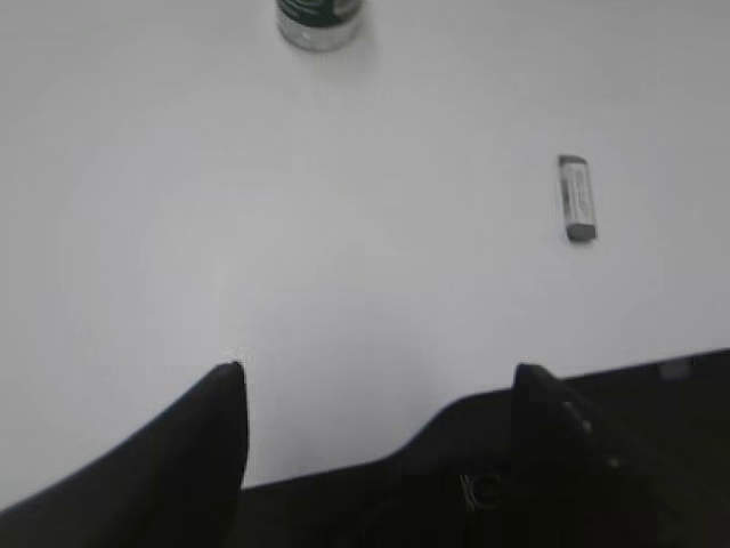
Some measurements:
How far to the left or right of where the gripper is pointing is the eraser? Roughly is fine. 0.13 m to the right.
how far do I still have to push forward to be even with the eraser
Roughly is fine. Approx. 0.25 m.
